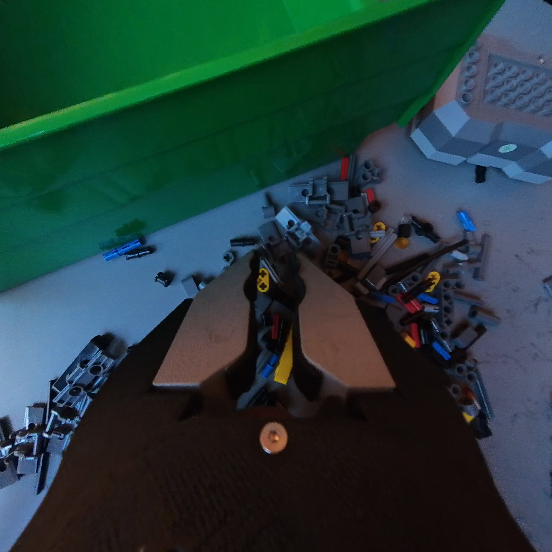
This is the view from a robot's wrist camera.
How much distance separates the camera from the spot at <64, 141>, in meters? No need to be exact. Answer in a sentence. Measured from the camera, the spot at <64, 141> is 0.06 m away.
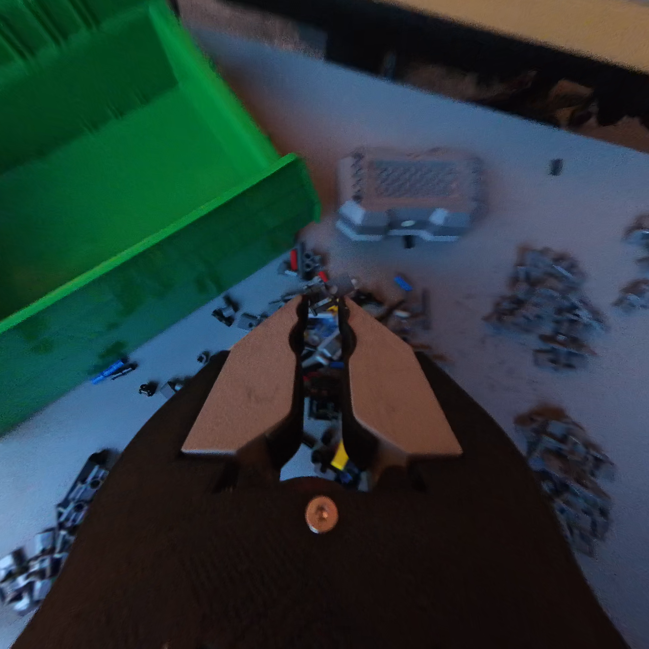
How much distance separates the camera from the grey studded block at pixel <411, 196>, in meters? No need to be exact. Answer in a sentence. Measured from the camera, the grey studded block at pixel <411, 196> is 0.19 m away.
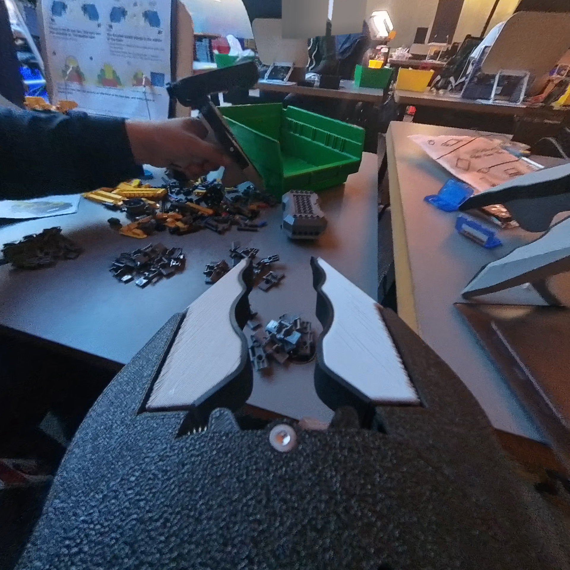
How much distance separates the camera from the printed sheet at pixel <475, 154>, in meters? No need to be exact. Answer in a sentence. Measured from the camera, the printed sheet at pixel <475, 154> is 0.37 m away.
